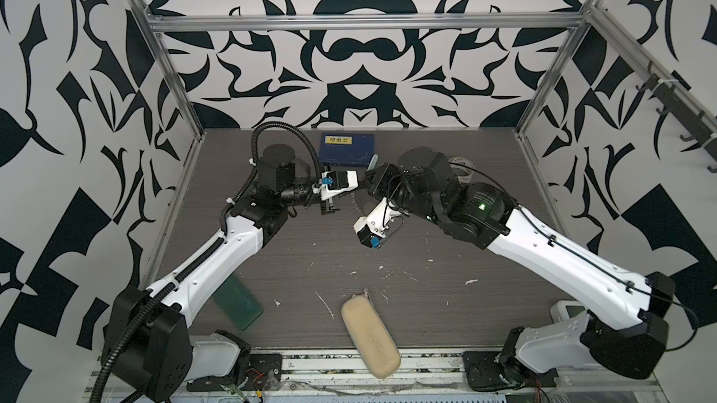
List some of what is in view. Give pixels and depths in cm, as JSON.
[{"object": "beige glasses case", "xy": [370, 335], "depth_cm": 76.6}]
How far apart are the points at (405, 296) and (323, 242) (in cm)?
25.9
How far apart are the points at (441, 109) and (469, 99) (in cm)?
9.8
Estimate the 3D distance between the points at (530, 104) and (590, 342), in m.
0.91
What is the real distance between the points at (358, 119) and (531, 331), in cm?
82.5
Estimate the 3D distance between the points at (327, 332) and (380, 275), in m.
0.19
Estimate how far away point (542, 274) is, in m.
0.46
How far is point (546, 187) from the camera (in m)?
1.14
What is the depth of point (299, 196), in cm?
64.7
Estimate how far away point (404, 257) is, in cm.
93.0
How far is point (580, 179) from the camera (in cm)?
97.2
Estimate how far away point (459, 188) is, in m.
0.52
